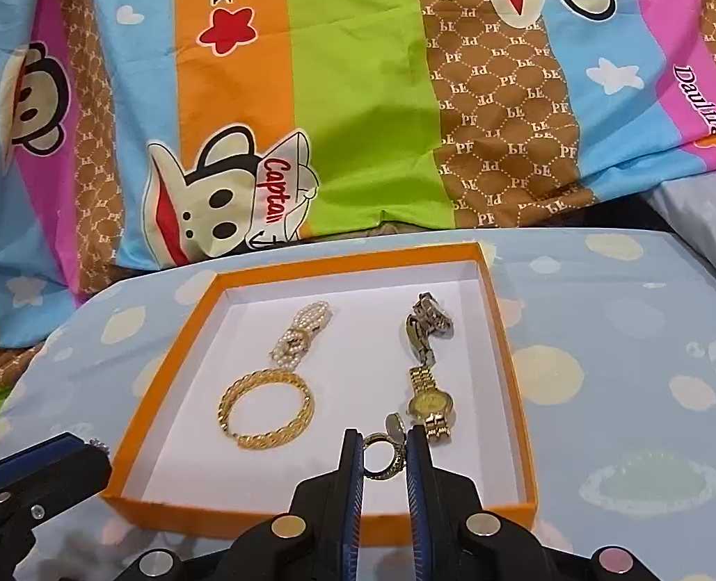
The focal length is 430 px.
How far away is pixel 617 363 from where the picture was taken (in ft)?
0.70

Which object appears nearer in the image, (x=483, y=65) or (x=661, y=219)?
(x=661, y=219)

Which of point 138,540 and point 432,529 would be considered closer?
point 432,529

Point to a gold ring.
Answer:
(383, 458)

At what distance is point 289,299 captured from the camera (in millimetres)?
337

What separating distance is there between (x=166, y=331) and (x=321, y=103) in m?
0.27

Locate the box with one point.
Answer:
(504, 372)

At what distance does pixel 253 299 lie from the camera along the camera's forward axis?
1.128 feet

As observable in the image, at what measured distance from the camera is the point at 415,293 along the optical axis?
311mm

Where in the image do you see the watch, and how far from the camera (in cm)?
(430, 405), 20.6 cm

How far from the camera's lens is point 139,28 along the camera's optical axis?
0.40 meters

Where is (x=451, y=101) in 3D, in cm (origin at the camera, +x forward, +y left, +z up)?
(40.8, -9.3, 19.9)

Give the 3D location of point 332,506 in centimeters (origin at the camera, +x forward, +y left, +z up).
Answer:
(8.1, 0.6, -4.4)

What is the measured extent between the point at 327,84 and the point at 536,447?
1.284ft

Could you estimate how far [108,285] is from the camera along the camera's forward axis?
0.50 metres

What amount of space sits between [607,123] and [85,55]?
676 millimetres

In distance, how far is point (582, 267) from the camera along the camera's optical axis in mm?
299

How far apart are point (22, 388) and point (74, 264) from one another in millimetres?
239

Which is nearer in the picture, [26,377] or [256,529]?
[256,529]

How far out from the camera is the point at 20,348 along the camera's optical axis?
1.570 feet
